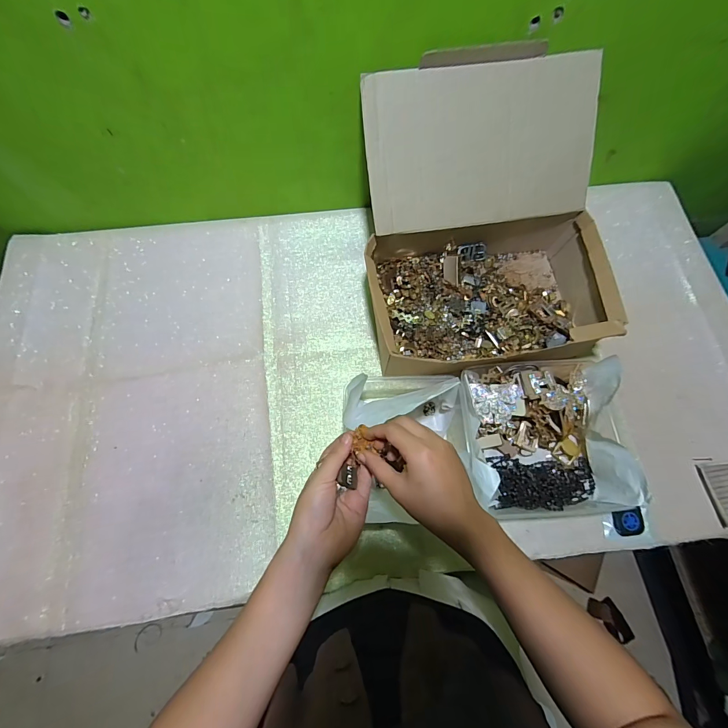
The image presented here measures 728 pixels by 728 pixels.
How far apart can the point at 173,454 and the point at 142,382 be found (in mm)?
123

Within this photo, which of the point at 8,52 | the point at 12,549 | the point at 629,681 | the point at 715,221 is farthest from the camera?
the point at 715,221

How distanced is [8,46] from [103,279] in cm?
29.1

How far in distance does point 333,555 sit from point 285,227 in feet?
1.75

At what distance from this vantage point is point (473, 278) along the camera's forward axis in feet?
1.89

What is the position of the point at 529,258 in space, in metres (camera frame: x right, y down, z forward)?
(0.289, -0.184, 0.612)

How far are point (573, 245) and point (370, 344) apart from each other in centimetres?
35.4

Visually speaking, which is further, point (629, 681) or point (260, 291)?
point (260, 291)

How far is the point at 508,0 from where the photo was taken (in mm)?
393

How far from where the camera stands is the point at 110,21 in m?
0.36

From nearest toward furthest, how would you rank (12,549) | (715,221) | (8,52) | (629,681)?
(629,681) < (8,52) < (12,549) < (715,221)

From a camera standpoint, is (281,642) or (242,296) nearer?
(281,642)

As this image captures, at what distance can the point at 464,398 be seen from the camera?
0.47 metres

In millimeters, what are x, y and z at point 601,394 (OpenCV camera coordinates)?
(320, 41, 473)

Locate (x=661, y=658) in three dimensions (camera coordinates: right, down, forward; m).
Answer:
(0.835, 0.829, 0.986)

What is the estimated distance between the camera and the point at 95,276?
0.58 metres

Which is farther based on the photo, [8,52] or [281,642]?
[8,52]

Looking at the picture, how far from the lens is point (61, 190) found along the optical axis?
542mm

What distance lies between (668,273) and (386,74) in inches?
21.56

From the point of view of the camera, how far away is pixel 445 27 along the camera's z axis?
1.353 ft

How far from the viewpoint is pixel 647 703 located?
0.26 metres

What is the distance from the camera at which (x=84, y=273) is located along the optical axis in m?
0.58

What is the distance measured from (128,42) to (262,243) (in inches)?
11.16
